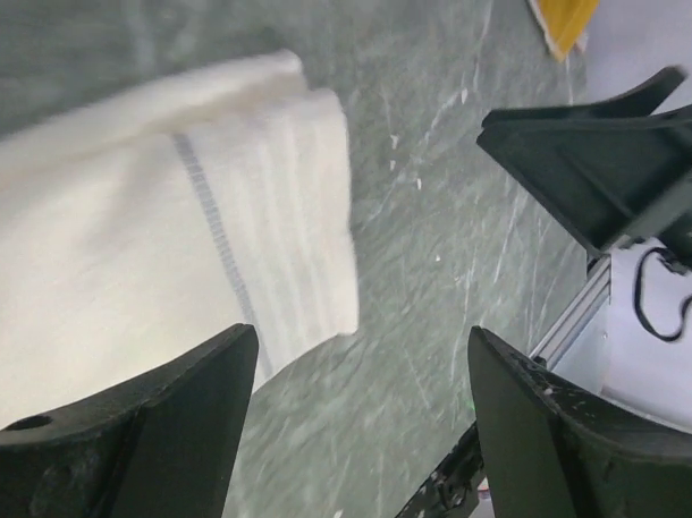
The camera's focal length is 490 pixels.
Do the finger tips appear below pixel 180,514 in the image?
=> no
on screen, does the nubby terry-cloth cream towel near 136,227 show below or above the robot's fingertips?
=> above
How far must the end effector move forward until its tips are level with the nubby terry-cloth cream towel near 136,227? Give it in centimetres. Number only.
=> 5.5
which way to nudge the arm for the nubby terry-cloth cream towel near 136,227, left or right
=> left
